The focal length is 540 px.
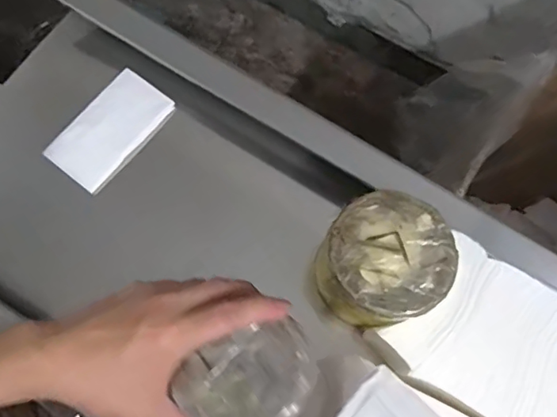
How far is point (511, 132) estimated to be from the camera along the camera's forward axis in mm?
805

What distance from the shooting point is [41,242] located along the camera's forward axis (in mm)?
539

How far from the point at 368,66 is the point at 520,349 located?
1.100 meters

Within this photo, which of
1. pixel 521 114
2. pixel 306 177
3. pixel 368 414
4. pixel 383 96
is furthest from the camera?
pixel 383 96

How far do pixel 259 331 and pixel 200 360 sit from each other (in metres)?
0.045

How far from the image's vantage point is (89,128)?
50.0 centimetres

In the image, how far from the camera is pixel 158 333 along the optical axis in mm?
351

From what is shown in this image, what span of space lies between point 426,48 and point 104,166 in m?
1.040

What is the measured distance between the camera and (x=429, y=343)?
0.411 m

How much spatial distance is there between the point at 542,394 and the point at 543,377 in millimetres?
12

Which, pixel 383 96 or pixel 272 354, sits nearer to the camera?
pixel 272 354

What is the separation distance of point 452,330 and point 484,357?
0.030m

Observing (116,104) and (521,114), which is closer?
(116,104)

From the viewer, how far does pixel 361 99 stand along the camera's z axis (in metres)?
1.433

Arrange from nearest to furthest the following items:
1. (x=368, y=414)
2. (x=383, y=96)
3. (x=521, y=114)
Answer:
(x=368, y=414), (x=521, y=114), (x=383, y=96)

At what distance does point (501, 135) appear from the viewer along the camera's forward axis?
2.618ft

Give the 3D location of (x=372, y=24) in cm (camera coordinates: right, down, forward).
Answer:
(24.0, -46.9, 136.9)

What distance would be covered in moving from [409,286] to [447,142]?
2.397 ft

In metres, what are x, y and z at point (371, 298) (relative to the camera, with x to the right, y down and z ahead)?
(0.067, 0.065, 0.388)

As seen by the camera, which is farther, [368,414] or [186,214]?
[186,214]

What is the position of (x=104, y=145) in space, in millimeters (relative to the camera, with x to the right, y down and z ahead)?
(-160, -58, 497)

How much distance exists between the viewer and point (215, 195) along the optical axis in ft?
1.913

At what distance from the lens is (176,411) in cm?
36.7
